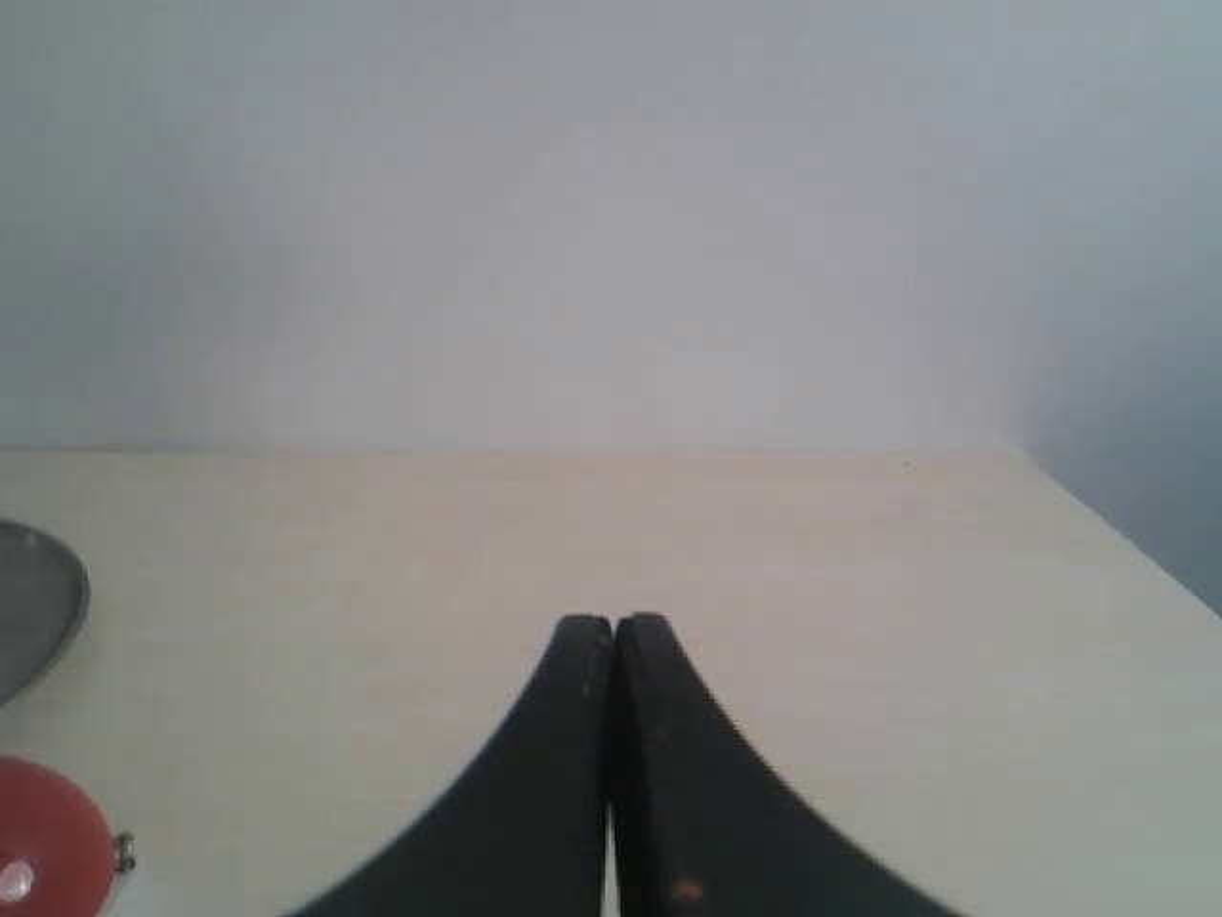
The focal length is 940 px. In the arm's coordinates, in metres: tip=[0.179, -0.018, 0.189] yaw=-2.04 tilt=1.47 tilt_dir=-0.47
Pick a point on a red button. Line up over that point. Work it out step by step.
Red button: pixel (48, 849)
Spot straight below the gripper: below the image
Offset right in the image ≈ -0.109 m
Offset up in the image ≈ 0.040 m
Image right, in the arm's axes = (cos(yaw), sin(yaw)) = (cos(-2.04), sin(-2.04)) = (-0.452, -0.892)
Image up, in the arm's axes = (-sin(yaw), cos(yaw)) = (0.892, -0.452)
Move = offset right · image right + offset up · image up = -0.109 · (-0.452, -0.892) + 0.040 · (0.892, -0.452) = (0.085, 0.079) m
New position = tip + move = (0.179, -0.018) + (0.085, 0.079) = (0.264, 0.061) m
Length of the move = √(0.085² + 0.079²) = 0.116 m
Lined up already (within 0.02 m)? 0.116 ≥ 0.02, so no
